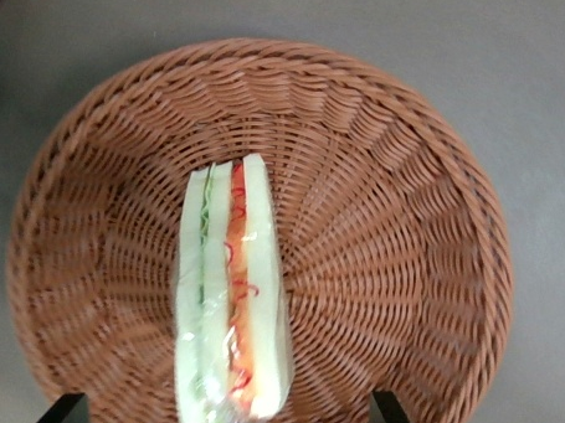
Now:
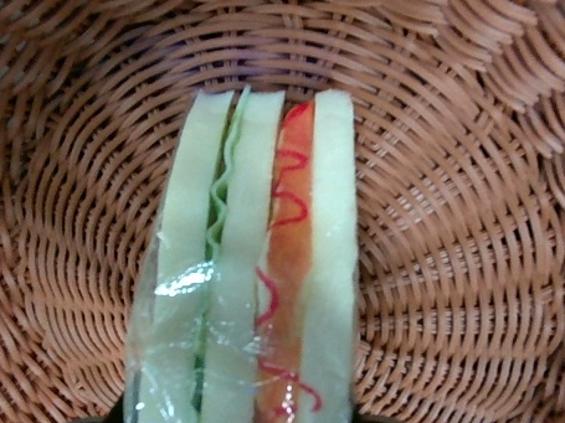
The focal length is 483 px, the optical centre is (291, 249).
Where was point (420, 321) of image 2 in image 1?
[344, 255]
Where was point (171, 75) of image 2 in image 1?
[167, 170]
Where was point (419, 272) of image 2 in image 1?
[332, 227]
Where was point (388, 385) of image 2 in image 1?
[342, 299]
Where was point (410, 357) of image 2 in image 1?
[347, 277]
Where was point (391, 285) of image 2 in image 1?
[321, 240]
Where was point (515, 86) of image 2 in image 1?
[333, 119]
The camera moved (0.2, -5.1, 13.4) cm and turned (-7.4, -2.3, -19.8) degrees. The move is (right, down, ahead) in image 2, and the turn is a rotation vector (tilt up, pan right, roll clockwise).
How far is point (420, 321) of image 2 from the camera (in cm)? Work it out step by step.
Same point in image 1: (344, 255)
Lens distortion: small
Corrected for the turn = (344, 255) rotated by (7.4, 2.3, 19.8) degrees = (369, 215)
Shift in y = 215 - 321 = -106 px
Pixels from centre = 215 - 249 = -34 px
Depth = (focal length · move down - pixels from centre · move ahead) / shift = (483 · (-5.1) - (-34) · 13.4) / (-106) = (-2463.3 - (-455.6)) / (-106) = -2007.7 / (-106) = 18.9 cm
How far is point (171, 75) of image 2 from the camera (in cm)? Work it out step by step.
Same point in image 1: (167, 170)
Lens distortion: small
Corrected for the turn = (167, 170) rotated by (7.4, 2.3, 19.8) degrees = (229, 71)
Shift in x = 229 - 171 = 58 px
Pixels from centre = 229 - 291 = -62 px
Depth = (focal length · move right - pixels from centre · move ahead) / shift = (483 · 0.2 - (-62) · 13.4) / 58 = (96.6 - (-830.8)) / 58 = 927.4 / 58 = 16.0 cm
